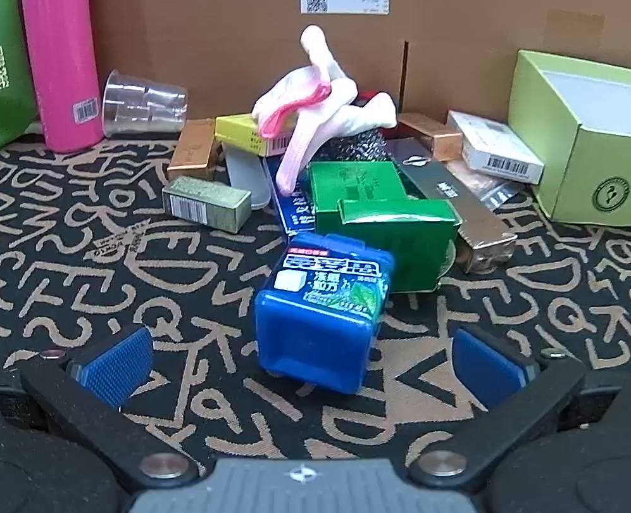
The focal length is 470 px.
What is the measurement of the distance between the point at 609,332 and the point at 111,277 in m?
0.321

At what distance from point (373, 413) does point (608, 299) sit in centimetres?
18.7

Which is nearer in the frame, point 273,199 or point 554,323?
point 554,323

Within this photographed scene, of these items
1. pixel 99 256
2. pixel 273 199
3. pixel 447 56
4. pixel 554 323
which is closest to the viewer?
pixel 554 323

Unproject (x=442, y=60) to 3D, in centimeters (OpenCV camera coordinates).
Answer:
(12.2, -18.4, 41.0)

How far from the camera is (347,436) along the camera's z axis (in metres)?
0.213

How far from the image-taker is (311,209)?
312mm

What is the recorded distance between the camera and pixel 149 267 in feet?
0.961

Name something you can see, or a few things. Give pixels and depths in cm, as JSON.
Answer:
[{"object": "pink bottle", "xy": [58, 50], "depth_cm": 34.5}, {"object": "green carton", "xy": [383, 215], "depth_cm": 24.6}, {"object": "blue container", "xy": [324, 313], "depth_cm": 20.1}]

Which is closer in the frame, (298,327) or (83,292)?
(298,327)

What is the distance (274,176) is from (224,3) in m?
0.179

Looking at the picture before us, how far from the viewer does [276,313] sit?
0.204 m

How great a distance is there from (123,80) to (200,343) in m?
0.289

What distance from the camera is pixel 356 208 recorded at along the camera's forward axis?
9.86 inches

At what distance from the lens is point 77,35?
35.0cm

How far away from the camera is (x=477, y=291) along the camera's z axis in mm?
288

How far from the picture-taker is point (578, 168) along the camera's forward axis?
30.5cm

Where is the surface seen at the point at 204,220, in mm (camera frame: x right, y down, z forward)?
(-78, -25, 322)
